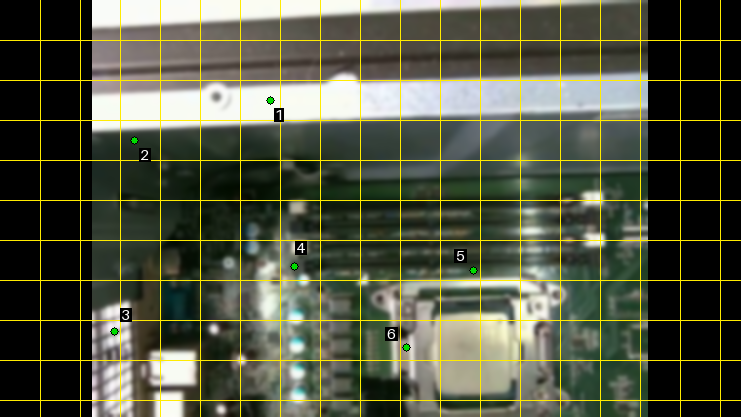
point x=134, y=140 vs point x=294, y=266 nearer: point x=134, y=140
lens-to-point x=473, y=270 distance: 218 mm
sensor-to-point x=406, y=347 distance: 210 mm
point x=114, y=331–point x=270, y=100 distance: 151 mm
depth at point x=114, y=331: 167 mm
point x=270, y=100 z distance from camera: 73 mm
